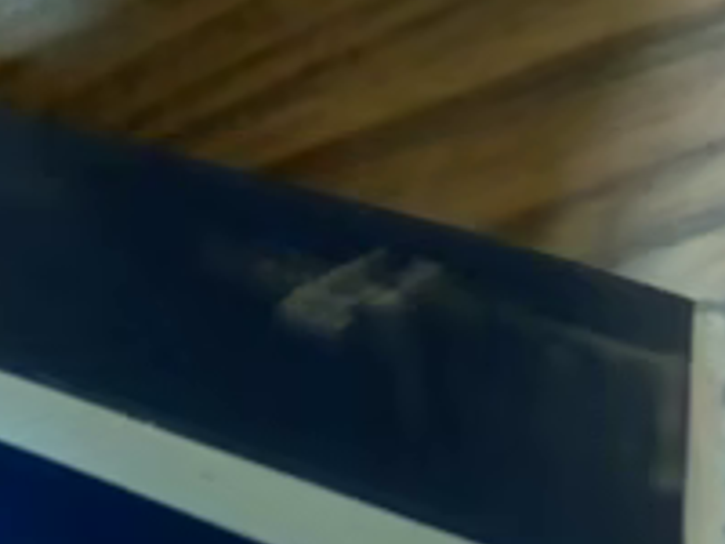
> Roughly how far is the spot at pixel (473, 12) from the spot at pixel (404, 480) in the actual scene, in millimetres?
They're about 47 mm apart.
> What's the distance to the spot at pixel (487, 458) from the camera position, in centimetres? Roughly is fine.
Depth: 7 cm.
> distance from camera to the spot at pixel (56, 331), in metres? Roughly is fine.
0.07 m or so.
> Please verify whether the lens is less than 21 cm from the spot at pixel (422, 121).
Yep.
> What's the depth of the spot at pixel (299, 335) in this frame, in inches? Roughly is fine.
Approximately 3 in.
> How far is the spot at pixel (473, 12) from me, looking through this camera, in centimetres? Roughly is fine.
10 cm.
